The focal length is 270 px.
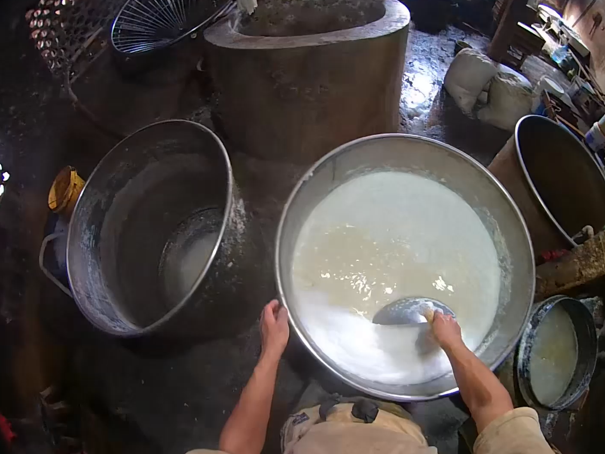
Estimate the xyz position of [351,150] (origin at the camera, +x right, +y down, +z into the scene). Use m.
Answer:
(0.150, -0.243, 0.811)

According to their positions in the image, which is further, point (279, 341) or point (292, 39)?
point (292, 39)

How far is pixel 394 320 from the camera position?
0.685 m

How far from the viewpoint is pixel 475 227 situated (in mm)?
811

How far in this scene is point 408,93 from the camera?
1.922 metres

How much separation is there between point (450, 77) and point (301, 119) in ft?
5.482

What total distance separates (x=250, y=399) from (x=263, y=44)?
44.75 inches

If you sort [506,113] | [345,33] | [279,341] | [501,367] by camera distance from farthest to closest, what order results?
[506,113] → [345,33] → [501,367] → [279,341]

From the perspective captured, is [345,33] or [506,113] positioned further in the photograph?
[506,113]

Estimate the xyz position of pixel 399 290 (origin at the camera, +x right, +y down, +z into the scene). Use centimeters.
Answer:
(31.3, 20.9, 80.6)

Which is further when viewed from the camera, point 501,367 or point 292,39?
point 292,39

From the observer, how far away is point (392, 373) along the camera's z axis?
0.627 m

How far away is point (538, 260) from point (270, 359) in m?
1.028

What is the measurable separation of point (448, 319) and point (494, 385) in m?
0.262

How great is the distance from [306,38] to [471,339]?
49.79 inches

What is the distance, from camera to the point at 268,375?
16.99 inches

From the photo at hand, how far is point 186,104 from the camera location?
1892 millimetres

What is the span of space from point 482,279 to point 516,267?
135 mm

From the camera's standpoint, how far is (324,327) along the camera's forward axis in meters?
0.779

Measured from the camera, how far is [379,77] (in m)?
1.188

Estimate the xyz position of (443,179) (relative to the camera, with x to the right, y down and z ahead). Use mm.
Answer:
(508, -180, 863)

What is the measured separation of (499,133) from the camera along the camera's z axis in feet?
6.371

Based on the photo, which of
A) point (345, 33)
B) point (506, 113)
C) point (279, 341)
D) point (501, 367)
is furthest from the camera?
point (506, 113)
